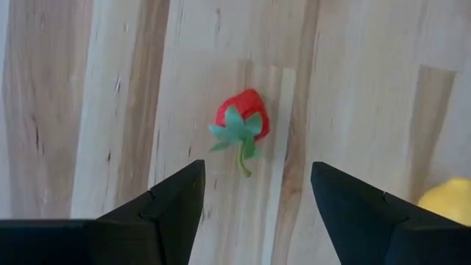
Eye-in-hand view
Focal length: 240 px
how far left-right is the toy strawberry relative to the hand
Answer:
Approximately 0.008 m left.
how far left-right is the fruit @ column 445, row 199 relative to the hand
Answer:
Approximately 0.127 m right.
In the gripper frame, how far must I translate up or down so I'm aligned with the fruit @ column 445, row 199?
Answer:
Nudge it 0.038 m down.
